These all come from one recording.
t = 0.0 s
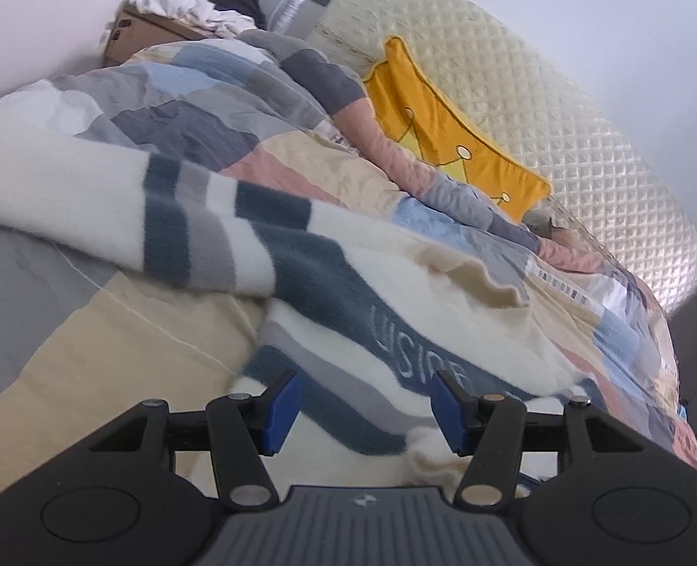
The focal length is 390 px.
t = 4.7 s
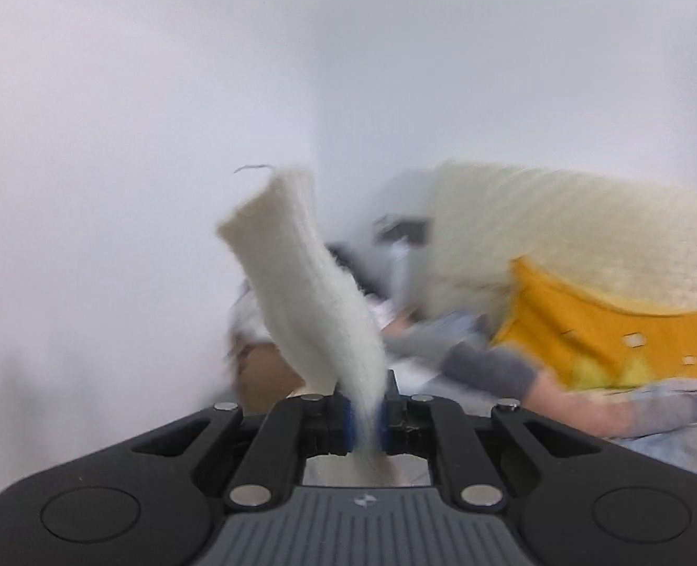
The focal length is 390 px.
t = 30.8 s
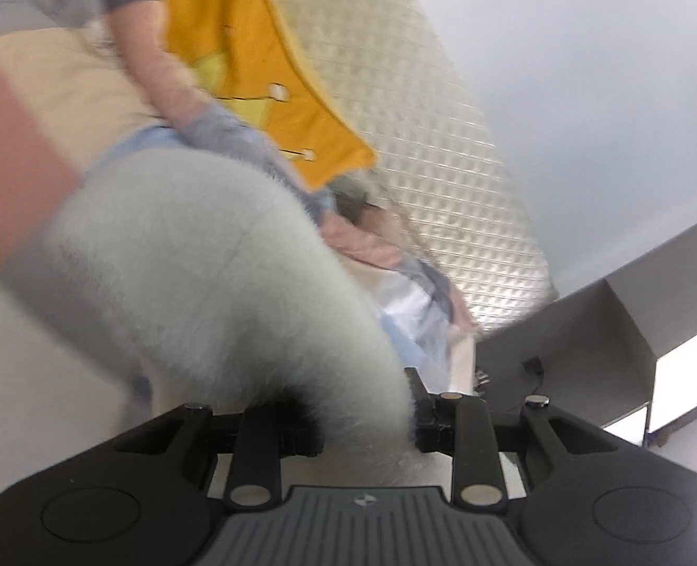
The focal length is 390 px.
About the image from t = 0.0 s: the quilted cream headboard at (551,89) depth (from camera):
101 cm
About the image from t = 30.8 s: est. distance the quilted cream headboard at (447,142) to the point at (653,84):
90 cm
